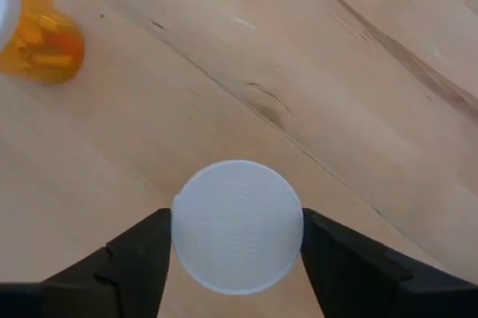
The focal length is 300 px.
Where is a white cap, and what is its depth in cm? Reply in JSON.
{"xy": [237, 221], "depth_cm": 9.8}
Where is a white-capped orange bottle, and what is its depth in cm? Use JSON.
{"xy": [11, 36], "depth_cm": 10.0}
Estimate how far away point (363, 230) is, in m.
0.168
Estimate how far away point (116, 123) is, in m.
0.164
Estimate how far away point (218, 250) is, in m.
0.098
